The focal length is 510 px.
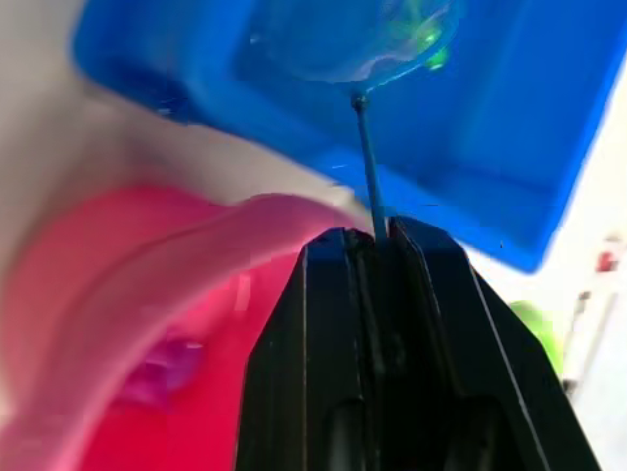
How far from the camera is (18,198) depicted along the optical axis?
166 mm

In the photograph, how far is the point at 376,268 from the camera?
0.250ft

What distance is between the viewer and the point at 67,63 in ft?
0.53

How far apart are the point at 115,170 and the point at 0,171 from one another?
0.115ft

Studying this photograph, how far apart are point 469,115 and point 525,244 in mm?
77

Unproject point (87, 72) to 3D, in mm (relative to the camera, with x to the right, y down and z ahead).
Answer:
(-73, -53, 166)

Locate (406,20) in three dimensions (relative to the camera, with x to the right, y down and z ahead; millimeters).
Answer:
(30, -70, 164)

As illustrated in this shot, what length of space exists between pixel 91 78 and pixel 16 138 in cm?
3.0

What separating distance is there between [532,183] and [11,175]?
202mm

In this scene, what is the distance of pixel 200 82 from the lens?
112 millimetres

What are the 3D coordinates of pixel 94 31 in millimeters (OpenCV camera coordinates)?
(-70, -65, 164)

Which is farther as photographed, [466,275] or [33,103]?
[33,103]

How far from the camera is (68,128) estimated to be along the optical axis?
0.17 metres

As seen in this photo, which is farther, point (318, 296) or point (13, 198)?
point (13, 198)

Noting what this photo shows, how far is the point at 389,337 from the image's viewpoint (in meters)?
0.07

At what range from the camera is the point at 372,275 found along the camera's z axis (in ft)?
0.24

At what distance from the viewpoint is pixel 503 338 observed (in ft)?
0.20

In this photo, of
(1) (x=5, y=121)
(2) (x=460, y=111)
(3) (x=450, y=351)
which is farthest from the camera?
(2) (x=460, y=111)

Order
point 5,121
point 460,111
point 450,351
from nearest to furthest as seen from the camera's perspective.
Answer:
point 450,351 < point 5,121 < point 460,111

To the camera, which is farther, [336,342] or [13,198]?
[13,198]

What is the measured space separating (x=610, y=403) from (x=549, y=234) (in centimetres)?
46.2

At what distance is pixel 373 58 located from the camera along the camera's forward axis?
0.530 ft
